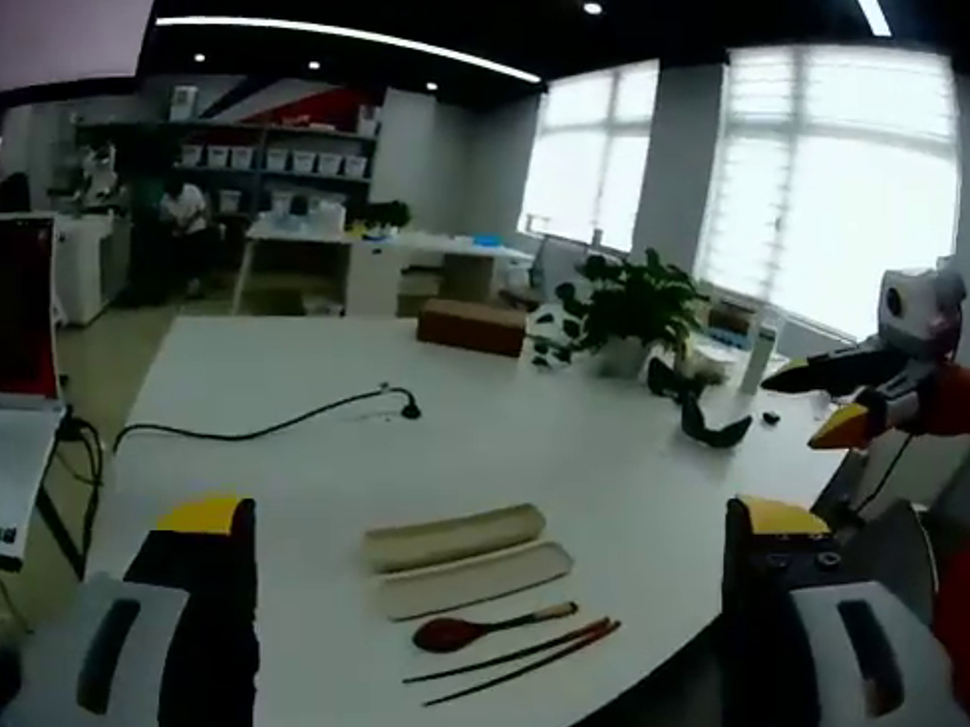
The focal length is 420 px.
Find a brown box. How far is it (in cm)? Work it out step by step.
Pixel: (485, 328)
Edge pixels: (420, 318), (522, 335)
Apparent size = sqrt((522 - 420)^2 + (335 - 318)^2) = 103 px
Real size: about 28.7 cm
Distance from the camera = focal length * real size / apparent size = 420 * 28.7 / 103 = 117.0 cm
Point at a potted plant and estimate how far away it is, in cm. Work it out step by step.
Pixel: (635, 308)
Edge pixels: (543, 312), (694, 312)
Apparent size = 694 - 543 = 151 px
Real size: about 43.2 cm
Distance from the camera = focal length * real size / apparent size = 420 * 43.2 / 151 = 120.2 cm
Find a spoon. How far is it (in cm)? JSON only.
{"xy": [446, 634], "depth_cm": 32.2}
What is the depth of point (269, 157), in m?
4.666
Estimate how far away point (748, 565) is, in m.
0.069
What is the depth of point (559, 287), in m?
1.206
